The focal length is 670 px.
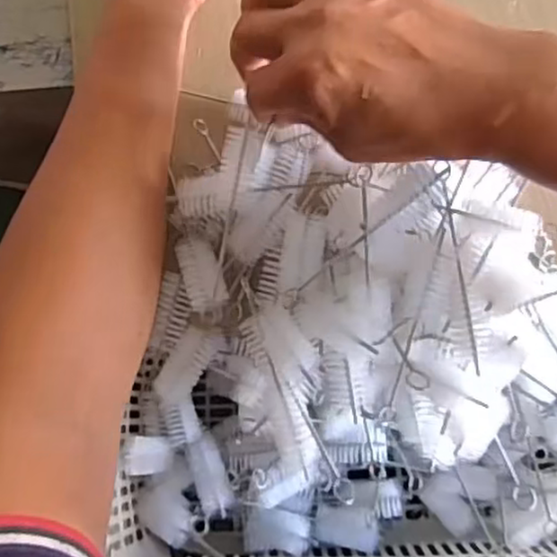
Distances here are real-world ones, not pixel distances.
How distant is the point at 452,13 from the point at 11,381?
25.2 cm

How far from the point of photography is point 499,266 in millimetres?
348

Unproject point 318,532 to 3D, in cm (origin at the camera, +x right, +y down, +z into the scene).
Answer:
(2.4, 15.2, 46.9)

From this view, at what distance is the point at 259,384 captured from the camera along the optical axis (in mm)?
385

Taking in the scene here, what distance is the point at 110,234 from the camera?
335mm

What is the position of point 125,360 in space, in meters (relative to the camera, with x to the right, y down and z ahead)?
(-0.076, 0.037, 0.348)

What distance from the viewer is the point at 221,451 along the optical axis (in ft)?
1.52

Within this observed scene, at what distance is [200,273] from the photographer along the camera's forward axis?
14.49 inches

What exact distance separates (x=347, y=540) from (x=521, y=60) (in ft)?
1.05

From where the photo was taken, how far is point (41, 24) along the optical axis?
408mm

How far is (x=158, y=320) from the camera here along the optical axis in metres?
0.38

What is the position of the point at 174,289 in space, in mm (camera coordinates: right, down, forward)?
(-57, 3, 377)

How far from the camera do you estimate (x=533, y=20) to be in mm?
423

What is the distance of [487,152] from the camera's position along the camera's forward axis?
0.28 m
